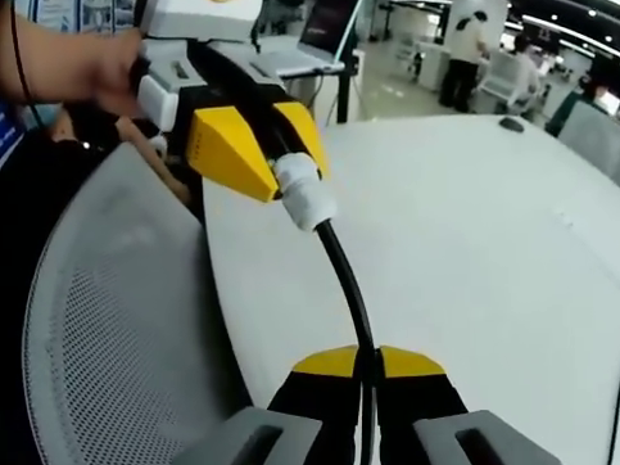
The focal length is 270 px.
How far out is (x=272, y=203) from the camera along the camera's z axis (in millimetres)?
411

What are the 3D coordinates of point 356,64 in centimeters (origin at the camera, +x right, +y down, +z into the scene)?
(11.1, -46.3, 64.2)

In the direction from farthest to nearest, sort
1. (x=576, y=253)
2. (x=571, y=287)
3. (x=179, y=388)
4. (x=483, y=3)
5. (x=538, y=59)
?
(x=483, y=3), (x=538, y=59), (x=576, y=253), (x=571, y=287), (x=179, y=388)

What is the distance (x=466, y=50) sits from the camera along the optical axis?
240.7cm

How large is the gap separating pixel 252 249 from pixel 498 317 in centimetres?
31.7

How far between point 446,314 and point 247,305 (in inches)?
8.70

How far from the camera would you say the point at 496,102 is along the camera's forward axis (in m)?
2.283

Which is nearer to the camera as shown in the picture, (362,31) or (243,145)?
(243,145)

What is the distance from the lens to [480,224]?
0.369m

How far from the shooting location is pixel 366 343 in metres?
0.104

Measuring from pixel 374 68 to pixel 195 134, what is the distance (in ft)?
16.085

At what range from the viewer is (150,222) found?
0.954 ft

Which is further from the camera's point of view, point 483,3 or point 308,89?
point 483,3

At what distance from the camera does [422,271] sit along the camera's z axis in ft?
1.026

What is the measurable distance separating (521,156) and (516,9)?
583.9 centimetres

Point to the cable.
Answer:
(347, 274)

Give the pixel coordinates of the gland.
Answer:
[302, 189]

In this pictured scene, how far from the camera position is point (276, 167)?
108 millimetres

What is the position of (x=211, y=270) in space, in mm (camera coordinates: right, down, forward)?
(-132, 50, 342)
